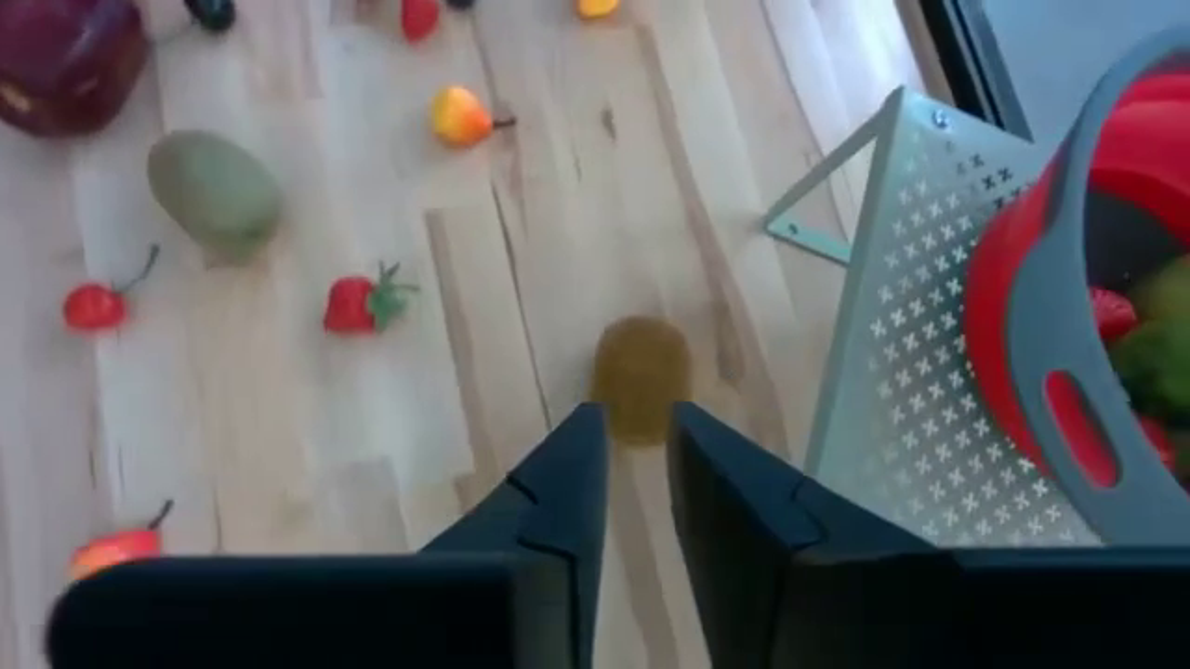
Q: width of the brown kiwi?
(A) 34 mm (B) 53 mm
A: (B) 53 mm
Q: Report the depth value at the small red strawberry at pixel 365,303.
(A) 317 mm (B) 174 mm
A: (A) 317 mm
